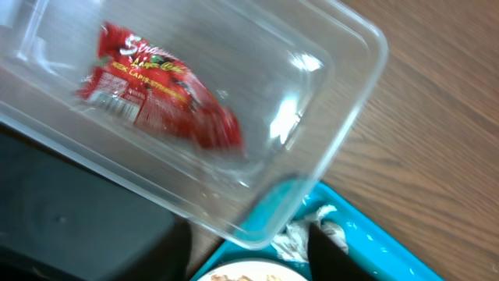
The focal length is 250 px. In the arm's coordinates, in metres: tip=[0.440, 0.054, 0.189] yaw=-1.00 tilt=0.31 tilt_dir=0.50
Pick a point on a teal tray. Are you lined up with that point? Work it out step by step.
Teal tray: at (376, 252)
Going straight down, the gripper lands at: (245, 145)
Error right in the picture ≈ 0.159 m
Error up in the picture ≈ -0.130 m
Picture right, in the arm's axes = (cos(yaw), sin(yaw)) = (cos(-1.00), sin(-1.00)) = (0.540, -0.841)
Picture up, in the arm's axes = (-sin(yaw), cos(yaw)) = (0.841, 0.540)
Move = error right × picture right + error up × picture up = 0.159 × (0.540, -0.841) + (-0.130) × (0.841, 0.540) = (-0.023, -0.204) m
Target = tip + move = (0.440, 0.054) + (-0.023, -0.204) = (0.417, -0.150) m
Length of the move = √((-0.023)² + (-0.204)²) = 0.205 m
Lined up (within 0.02 m)? 0.205 ≥ 0.02, so no
